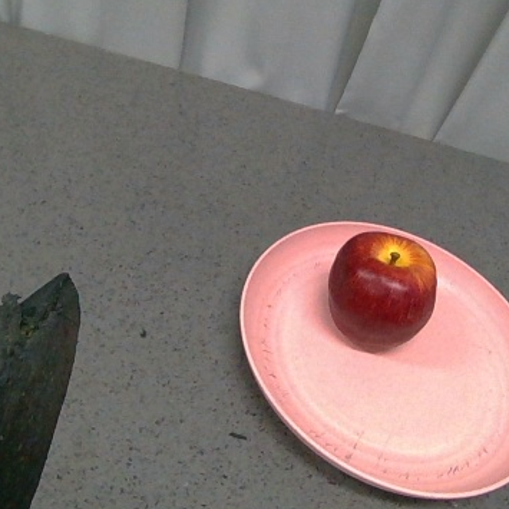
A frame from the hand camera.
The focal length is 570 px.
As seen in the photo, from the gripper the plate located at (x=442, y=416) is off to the right.
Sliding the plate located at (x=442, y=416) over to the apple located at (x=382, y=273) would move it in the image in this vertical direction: up.
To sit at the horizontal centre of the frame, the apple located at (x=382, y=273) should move left.
